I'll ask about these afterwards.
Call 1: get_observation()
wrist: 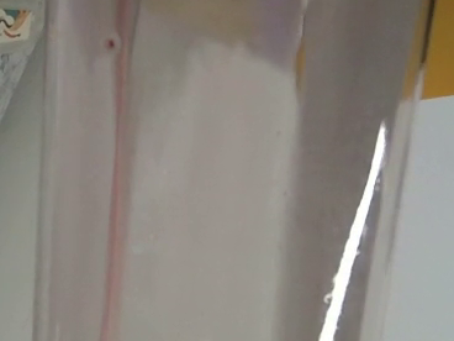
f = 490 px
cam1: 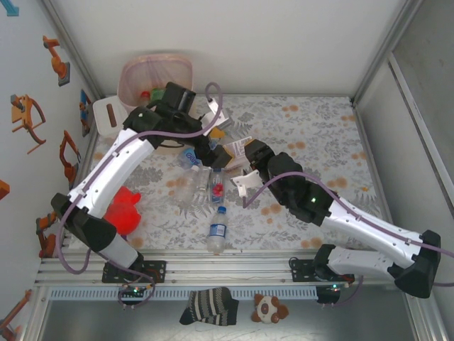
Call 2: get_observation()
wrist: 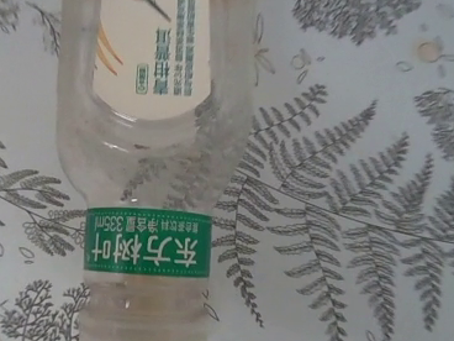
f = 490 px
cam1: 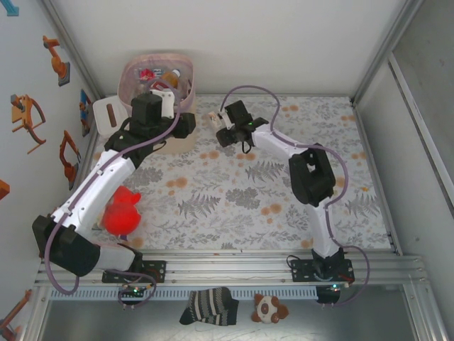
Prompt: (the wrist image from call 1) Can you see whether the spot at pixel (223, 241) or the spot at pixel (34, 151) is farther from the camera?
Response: spot at pixel (34, 151)

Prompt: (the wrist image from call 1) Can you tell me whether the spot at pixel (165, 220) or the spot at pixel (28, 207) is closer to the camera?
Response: spot at pixel (165, 220)

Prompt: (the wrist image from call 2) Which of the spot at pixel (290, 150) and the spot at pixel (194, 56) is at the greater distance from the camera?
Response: spot at pixel (290, 150)

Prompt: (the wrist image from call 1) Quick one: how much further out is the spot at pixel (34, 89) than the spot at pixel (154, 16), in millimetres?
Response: 592

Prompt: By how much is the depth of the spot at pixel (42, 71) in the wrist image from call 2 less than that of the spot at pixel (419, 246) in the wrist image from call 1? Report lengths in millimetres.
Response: 456

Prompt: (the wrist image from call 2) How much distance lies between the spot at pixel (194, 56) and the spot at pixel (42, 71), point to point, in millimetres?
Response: 85

